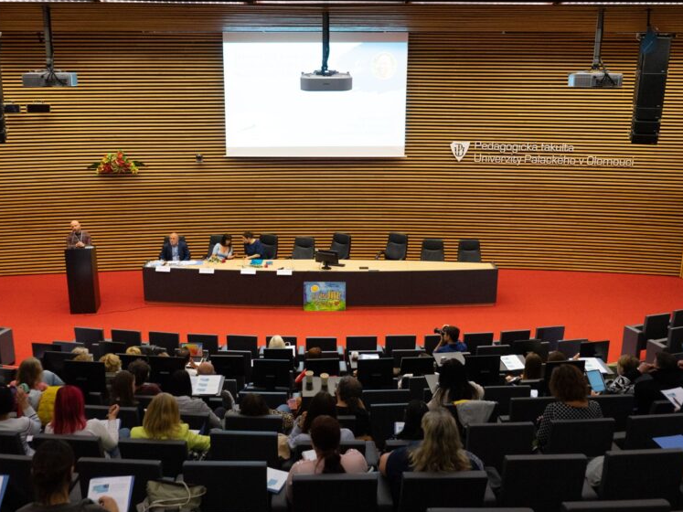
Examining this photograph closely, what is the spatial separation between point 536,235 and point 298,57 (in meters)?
5.64

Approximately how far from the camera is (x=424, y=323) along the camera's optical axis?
11.0m

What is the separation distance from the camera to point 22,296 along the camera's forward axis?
12.1 metres

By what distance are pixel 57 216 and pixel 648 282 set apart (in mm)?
11097

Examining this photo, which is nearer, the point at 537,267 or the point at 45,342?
the point at 45,342

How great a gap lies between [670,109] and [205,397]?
10.5 metres

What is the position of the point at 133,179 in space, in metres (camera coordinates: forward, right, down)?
(13.36, -3.92, -1.44)

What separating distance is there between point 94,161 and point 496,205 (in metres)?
7.62

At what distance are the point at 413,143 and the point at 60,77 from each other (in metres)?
6.68

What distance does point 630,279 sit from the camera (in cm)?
1348

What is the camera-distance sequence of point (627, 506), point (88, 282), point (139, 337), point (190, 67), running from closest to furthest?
point (627, 506)
point (139, 337)
point (88, 282)
point (190, 67)

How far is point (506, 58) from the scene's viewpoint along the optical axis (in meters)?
13.1

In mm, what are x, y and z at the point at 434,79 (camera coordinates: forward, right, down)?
(13228, 1732, -3288)

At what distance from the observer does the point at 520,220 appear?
13.8 meters

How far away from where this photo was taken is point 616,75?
9054 millimetres

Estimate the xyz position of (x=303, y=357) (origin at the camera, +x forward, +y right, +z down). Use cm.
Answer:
(841, -45, 119)

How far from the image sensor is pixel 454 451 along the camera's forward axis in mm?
3819

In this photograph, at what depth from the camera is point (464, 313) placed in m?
11.5

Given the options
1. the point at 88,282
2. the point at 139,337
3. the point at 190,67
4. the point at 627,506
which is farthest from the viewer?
the point at 190,67

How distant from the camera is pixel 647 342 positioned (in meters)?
9.16

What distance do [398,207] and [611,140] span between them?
13.4 ft

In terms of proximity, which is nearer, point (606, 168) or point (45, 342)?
point (45, 342)

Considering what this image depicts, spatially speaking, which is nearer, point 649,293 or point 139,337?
point 139,337
